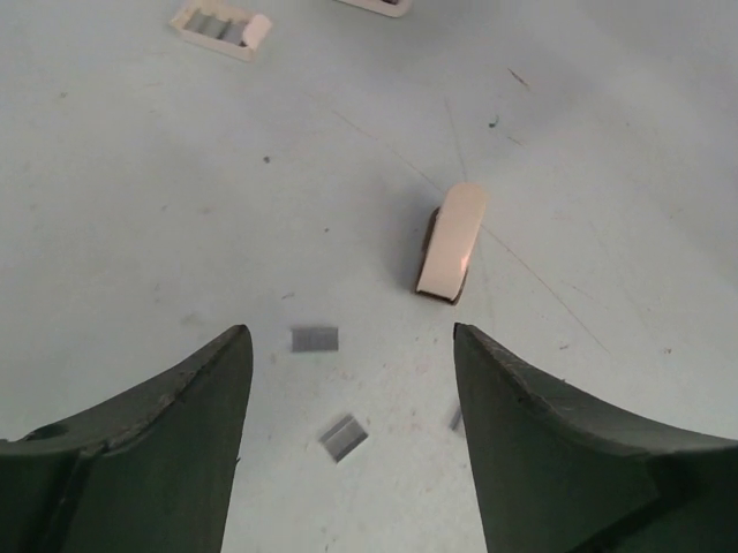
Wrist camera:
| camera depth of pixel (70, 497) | 2.2 inches |
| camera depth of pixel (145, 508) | 3.0 inches |
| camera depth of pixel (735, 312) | 12.2 inches |
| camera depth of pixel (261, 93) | 13.4 inches |
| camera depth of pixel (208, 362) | 4.4 inches |
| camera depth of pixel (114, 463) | 2.6 inches |
